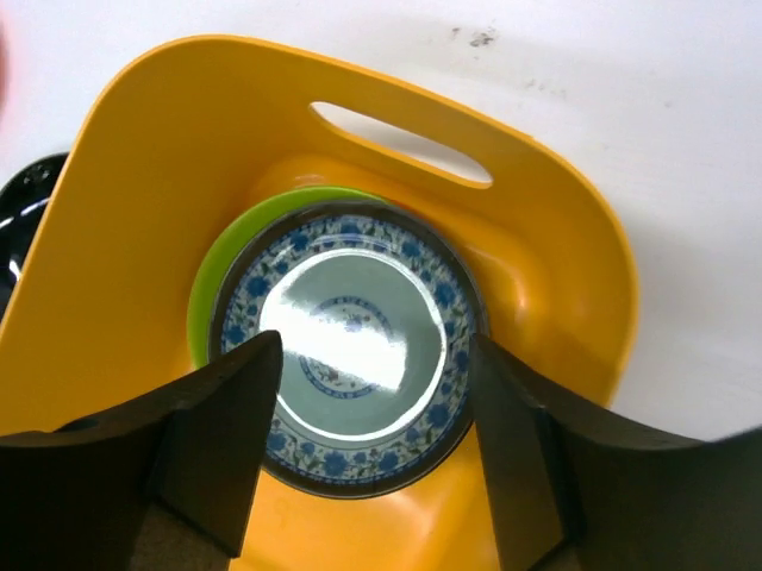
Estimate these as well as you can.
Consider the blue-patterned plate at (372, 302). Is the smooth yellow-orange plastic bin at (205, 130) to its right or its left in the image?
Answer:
left
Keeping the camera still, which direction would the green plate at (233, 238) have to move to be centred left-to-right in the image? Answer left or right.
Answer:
right
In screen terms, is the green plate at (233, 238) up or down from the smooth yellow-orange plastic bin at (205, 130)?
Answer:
down
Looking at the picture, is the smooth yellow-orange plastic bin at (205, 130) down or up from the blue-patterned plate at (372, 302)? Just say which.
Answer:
up
